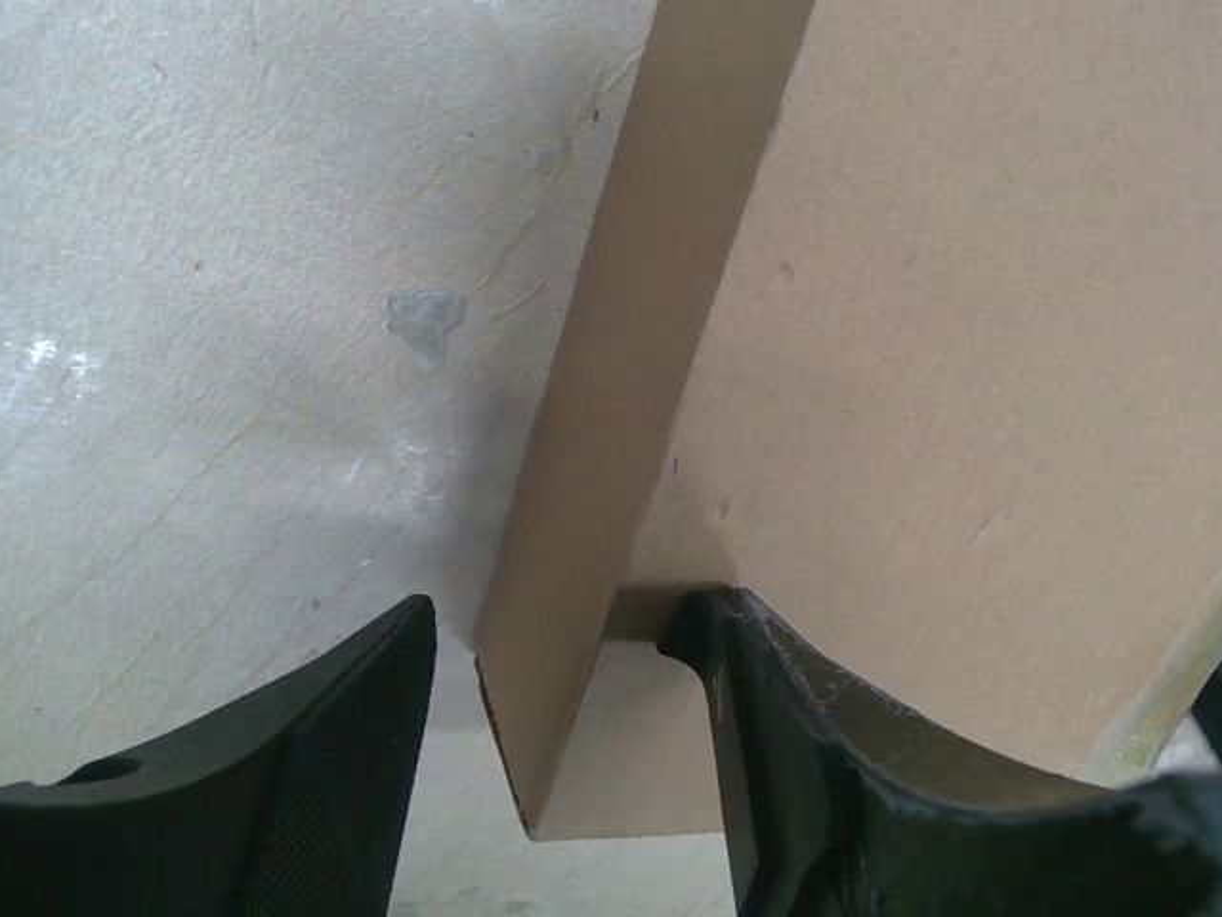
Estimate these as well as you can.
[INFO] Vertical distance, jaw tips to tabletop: 53 mm.
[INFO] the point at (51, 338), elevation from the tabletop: 0 mm.
